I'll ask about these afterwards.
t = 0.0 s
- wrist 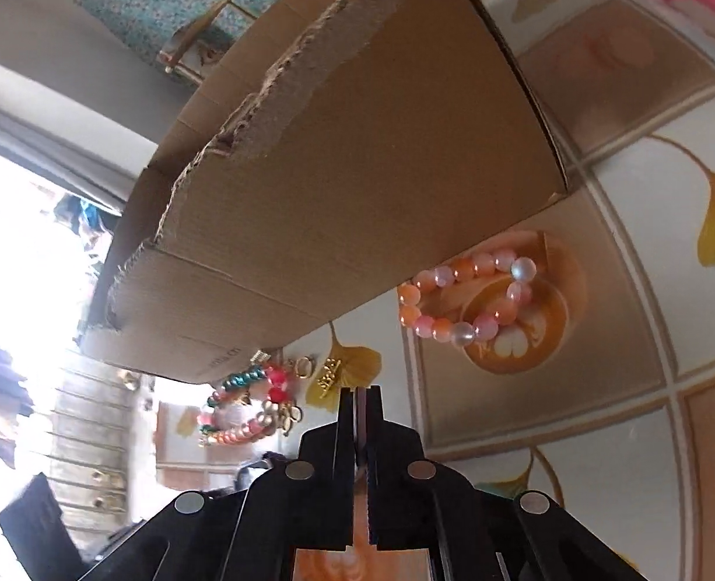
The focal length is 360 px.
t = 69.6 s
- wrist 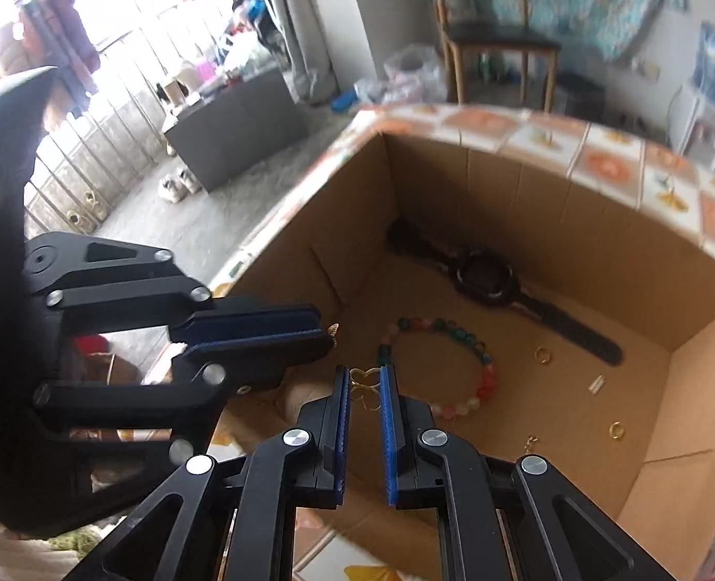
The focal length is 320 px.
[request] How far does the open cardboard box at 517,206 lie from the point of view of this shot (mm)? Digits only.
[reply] 202
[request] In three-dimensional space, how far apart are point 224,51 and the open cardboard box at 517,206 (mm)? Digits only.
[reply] 1499
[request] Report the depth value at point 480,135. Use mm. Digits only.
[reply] 354
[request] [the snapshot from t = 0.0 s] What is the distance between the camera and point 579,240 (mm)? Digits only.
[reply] 119
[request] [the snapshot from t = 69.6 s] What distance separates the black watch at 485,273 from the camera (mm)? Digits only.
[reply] 235
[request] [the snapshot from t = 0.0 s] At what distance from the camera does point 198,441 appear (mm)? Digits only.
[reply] 256
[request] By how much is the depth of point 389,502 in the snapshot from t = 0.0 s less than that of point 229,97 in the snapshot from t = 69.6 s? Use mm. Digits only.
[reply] 929
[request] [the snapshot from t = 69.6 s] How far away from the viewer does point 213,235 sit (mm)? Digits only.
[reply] 1121
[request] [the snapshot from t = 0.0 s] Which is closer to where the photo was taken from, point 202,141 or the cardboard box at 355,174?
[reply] cardboard box at 355,174
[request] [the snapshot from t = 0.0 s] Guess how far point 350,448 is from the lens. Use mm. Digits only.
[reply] 87
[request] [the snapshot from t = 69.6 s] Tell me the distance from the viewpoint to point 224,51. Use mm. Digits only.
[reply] 1045
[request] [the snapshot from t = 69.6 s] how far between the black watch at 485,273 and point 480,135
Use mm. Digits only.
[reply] 229
